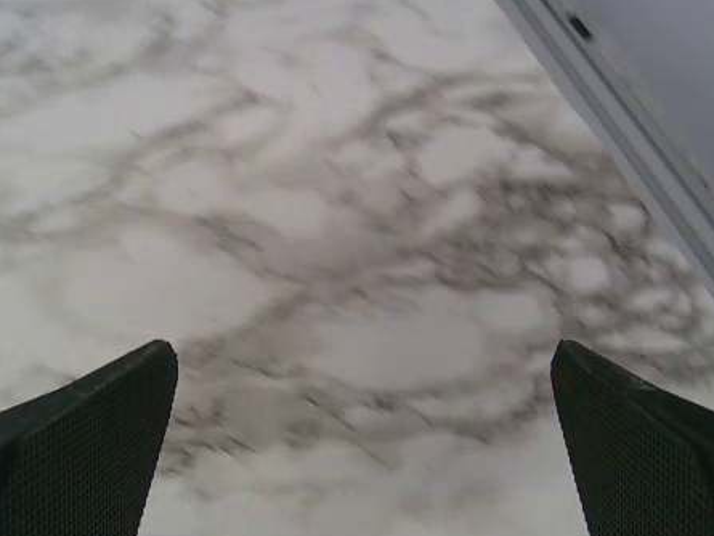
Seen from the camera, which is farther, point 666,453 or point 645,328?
point 645,328

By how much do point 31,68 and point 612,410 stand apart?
0.430 m

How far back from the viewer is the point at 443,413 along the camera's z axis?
0.889ft

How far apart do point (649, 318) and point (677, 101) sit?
172 mm

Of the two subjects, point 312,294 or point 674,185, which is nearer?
point 312,294

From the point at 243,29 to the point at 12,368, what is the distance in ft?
0.855

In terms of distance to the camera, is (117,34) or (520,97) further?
(117,34)

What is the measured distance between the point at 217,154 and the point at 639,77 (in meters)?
0.277

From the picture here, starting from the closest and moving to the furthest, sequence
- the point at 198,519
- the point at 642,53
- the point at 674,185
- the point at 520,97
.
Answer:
the point at 198,519 → the point at 674,185 → the point at 520,97 → the point at 642,53

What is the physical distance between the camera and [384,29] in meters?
0.421

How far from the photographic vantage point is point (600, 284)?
0.302 metres

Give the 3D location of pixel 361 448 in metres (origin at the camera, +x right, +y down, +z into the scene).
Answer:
(0.002, 0.076, 0.265)

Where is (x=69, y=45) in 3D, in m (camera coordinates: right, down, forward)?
(-0.193, -0.149, 0.429)

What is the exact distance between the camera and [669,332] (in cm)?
28.6

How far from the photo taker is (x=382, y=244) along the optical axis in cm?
32.3

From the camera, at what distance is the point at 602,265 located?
308 mm

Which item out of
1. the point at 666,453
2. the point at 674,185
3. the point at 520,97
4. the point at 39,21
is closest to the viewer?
the point at 666,453

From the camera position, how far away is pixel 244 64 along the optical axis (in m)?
0.408

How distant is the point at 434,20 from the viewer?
425 mm

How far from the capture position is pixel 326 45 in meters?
0.415

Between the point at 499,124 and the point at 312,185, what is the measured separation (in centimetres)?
11.6

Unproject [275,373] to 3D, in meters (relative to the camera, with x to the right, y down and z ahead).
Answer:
(-0.037, 0.048, 0.286)

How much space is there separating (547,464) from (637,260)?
4.59 inches
